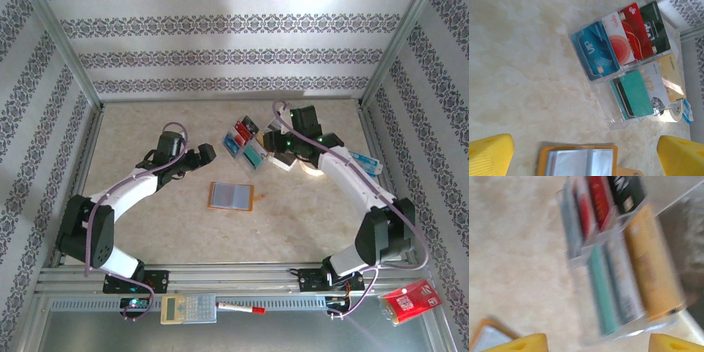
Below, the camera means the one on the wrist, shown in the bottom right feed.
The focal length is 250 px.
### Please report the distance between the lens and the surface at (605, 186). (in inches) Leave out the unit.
9.4

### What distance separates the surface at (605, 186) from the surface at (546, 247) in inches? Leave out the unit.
5.5

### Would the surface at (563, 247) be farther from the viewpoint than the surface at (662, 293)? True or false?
true

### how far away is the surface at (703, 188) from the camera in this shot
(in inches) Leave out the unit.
10.4

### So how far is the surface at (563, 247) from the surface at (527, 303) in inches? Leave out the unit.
3.4

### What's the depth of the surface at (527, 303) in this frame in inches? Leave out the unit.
13.1

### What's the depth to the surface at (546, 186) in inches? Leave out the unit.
14.9

